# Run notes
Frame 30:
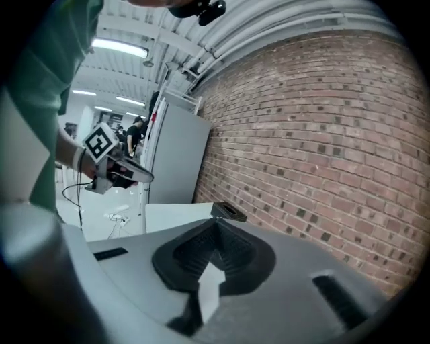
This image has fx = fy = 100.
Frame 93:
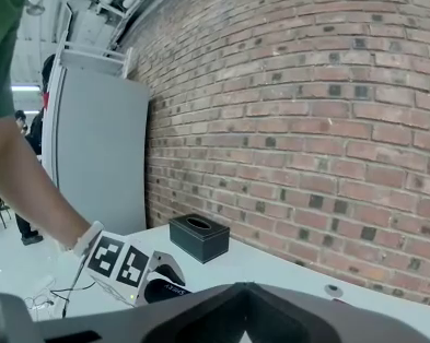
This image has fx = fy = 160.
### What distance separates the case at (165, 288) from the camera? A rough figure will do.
The camera is 290 mm from the case at (165, 288).

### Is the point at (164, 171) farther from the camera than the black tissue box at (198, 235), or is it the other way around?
Probably the point at (164, 171).

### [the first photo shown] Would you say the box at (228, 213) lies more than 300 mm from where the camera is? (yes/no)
Yes.

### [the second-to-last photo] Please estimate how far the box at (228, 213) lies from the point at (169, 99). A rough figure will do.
Somewhere around 1756 mm.

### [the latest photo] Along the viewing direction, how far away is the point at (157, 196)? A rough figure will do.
The camera is 1078 mm from the point at (157, 196).

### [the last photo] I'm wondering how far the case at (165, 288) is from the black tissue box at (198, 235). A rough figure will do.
approx 206 mm

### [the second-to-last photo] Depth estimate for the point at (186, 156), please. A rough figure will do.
Roughly 1005 mm from the viewpoint.

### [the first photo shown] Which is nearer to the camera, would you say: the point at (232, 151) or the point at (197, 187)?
The point at (232, 151) sits closer.

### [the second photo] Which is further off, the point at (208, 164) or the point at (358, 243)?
The point at (208, 164), by depth.

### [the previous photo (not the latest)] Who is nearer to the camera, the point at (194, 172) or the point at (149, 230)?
Closer: the point at (149, 230)

